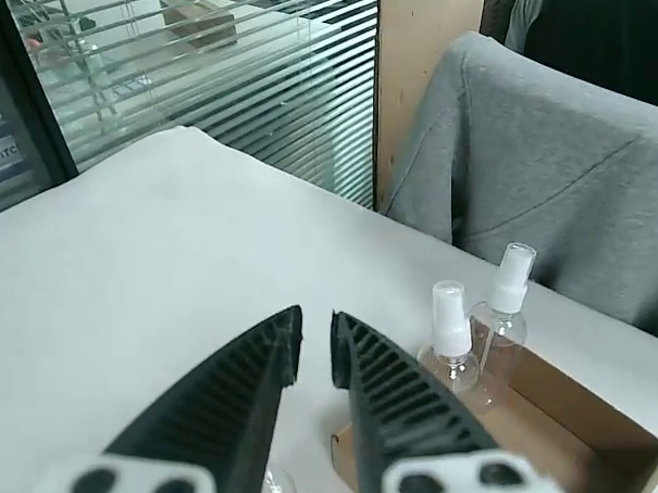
Looking through the camera, the surface at (x=101, y=279) is about 0.495 metres away.
Looking through the camera, the surface at (x=12, y=63) is about 0.565 metres away.
Looking through the camera, the surface at (x=395, y=207) is about 0.545 metres away.
Looking through the camera, the surface at (x=209, y=289) is about 0.479 metres away.
Looking through the camera, the surface at (x=161, y=228) is about 0.549 metres away.
Looking through the camera, the surface at (x=34, y=171) is about 0.638 metres away.
The surface at (x=434, y=454) lies at roughly 0.080 metres from the camera.
In the real scene, the surface at (x=395, y=207) and the surface at (x=434, y=454) are separated by 0.474 metres, point to point.
